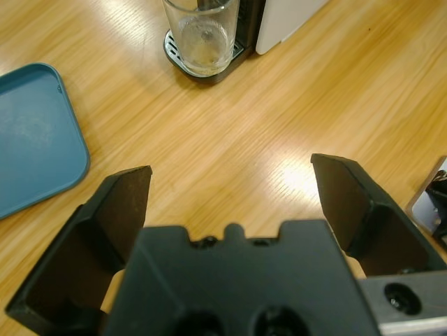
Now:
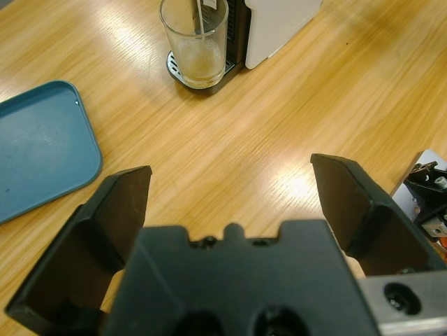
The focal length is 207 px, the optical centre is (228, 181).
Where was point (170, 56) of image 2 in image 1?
[168, 36]
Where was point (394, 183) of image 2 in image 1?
[414, 191]
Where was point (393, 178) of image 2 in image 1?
[414, 185]
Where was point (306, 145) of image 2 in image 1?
[321, 145]
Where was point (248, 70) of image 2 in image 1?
[259, 55]
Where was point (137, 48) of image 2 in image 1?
[129, 26]
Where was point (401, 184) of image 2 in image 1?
[423, 192]
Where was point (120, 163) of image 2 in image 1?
[110, 162]
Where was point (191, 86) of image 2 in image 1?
[193, 73]
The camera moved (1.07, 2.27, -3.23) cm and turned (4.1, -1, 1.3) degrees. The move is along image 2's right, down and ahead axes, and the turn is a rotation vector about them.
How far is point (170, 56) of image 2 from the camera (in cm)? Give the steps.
Match in image 1: (168, 36)
Lens distortion: small
Corrected for the turn = (168, 36) rotated by (-4.1, 1, -1.3) degrees = (172, 59)
Shift in y = 59 - 56 = 3 px, too small to triangulate
Depth ≈ 29.6 cm
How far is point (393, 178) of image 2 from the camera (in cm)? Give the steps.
Match in image 1: (414, 185)
Lens distortion: small
Corrected for the turn = (414, 185) rotated by (-4.1, 1, -1.3) degrees = (421, 196)
Shift in x = 421 - 393 = 28 px
Pixels from centre = 421 - 228 = 193 px
Depth = (focal length * move right - pixels from centre * move ahead) / shift = (207 * 1.07 - 193 * (-3.23)) / 28 = (221.49 - (-623.39)) / 28 = 844.88 / 28 = 30.2 cm
